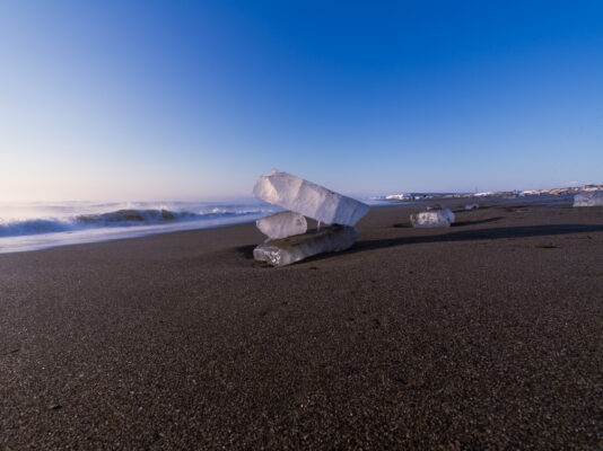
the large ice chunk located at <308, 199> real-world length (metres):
0.450
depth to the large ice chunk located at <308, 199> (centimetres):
126.4
